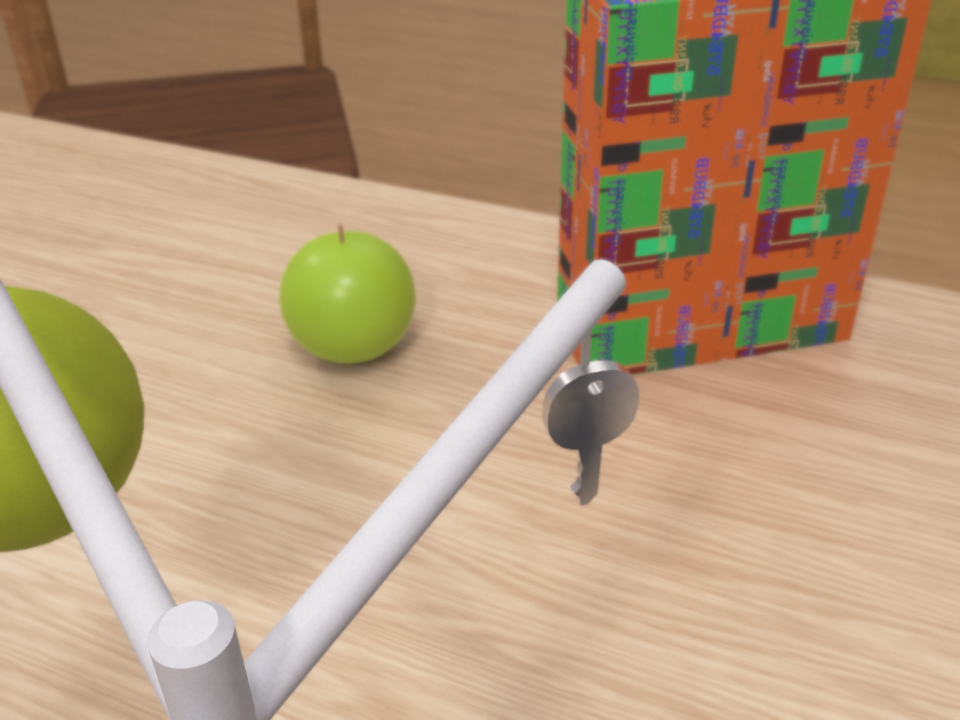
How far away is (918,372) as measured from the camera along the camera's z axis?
554 mm

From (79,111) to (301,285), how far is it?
1.096 metres

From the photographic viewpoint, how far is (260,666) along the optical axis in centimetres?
16.4

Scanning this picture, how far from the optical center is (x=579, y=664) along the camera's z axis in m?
0.404

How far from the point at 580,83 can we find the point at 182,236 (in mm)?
326

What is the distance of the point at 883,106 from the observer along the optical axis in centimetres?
49.4

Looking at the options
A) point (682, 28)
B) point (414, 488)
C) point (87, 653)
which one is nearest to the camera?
point (414, 488)

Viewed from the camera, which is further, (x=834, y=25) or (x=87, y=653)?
(x=834, y=25)

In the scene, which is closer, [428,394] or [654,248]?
[654,248]

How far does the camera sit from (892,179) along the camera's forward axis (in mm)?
2261

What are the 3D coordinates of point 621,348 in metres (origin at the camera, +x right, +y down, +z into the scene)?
(0.075, -0.006, 0.543)

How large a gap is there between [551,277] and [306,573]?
10.65 inches

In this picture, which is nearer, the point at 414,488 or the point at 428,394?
the point at 414,488

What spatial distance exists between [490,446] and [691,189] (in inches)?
13.06

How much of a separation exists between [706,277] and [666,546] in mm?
150

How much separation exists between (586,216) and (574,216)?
0.021m

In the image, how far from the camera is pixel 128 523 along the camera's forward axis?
186mm

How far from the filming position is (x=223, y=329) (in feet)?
1.967

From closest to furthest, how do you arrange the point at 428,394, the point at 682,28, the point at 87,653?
1. the point at 87,653
2. the point at 682,28
3. the point at 428,394

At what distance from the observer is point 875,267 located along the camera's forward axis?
77.22 inches

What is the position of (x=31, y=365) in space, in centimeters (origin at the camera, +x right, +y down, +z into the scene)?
(-8.8, 0.1, 20.0)

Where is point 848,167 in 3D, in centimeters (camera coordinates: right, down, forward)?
(18.3, -9.6, 51.0)

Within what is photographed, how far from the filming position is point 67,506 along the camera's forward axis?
7.34 inches
